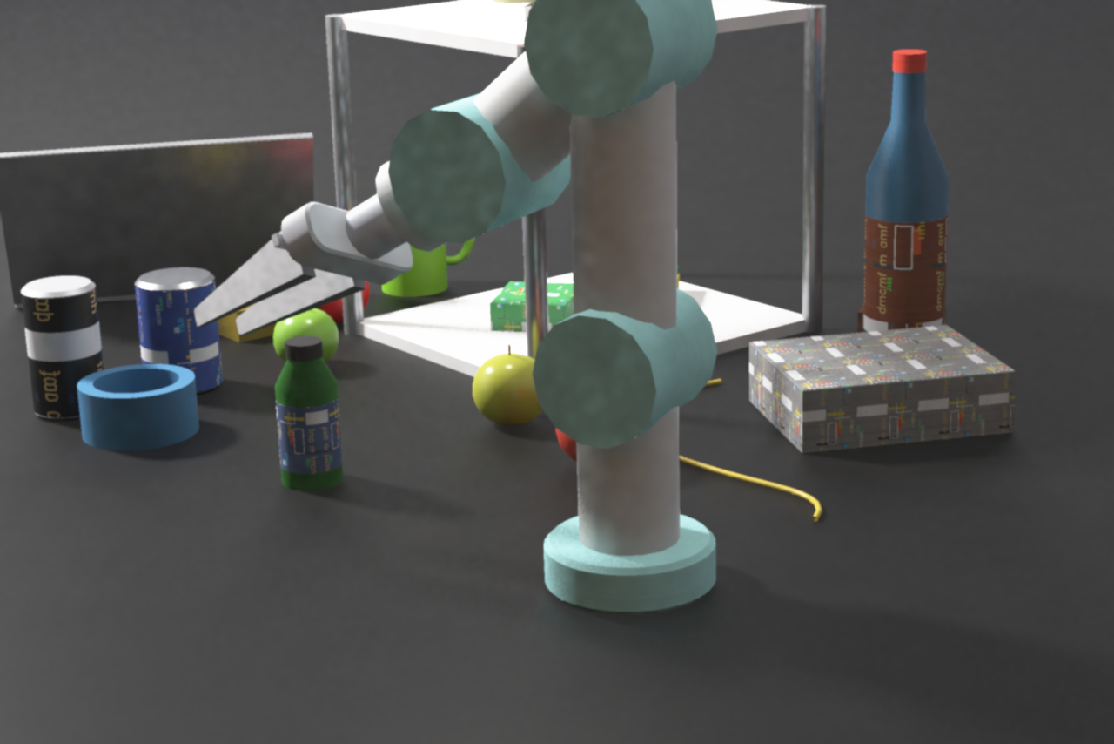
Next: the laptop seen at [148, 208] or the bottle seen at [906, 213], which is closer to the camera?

The bottle is closer.

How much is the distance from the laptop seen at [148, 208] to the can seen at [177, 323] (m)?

0.33 metres or so.

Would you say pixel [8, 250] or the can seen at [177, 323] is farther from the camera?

Pixel [8, 250] sits farther back.

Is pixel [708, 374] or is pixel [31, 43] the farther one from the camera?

That's pixel [31, 43].

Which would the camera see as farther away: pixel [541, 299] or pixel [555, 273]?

Pixel [555, 273], I'd say.

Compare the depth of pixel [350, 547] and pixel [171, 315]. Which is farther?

That's pixel [171, 315].

